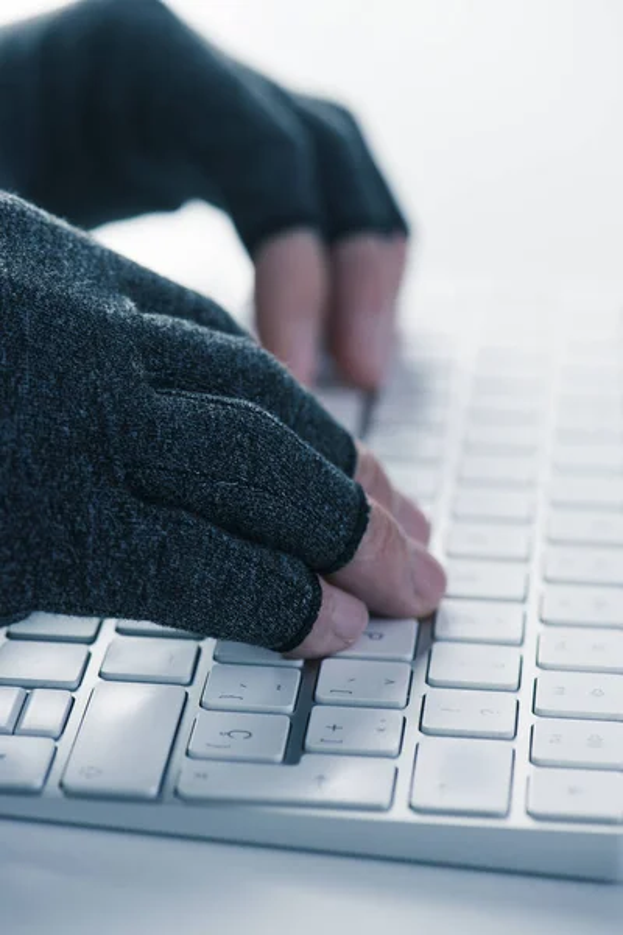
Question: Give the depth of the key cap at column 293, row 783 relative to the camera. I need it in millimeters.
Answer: 287 mm.

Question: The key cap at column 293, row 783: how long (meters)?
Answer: 0.035 m.

